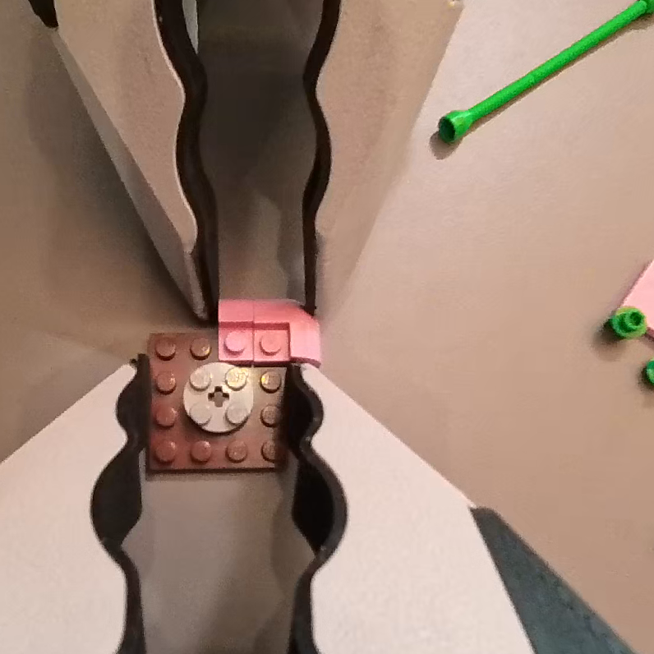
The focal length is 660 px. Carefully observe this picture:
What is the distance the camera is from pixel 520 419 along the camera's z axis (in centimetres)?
16.3

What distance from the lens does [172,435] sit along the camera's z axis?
0.145 meters

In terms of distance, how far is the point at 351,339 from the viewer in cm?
16.3

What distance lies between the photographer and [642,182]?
0.187 meters

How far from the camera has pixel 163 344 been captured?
151 mm

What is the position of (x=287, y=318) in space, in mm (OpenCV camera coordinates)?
(-10, -1, 156)

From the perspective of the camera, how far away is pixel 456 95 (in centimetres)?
18.6

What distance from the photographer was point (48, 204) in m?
0.161

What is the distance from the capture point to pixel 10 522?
0.081 m

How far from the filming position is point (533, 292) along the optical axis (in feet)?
0.569

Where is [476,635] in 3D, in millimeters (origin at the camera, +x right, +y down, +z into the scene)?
(16, 35, 73)
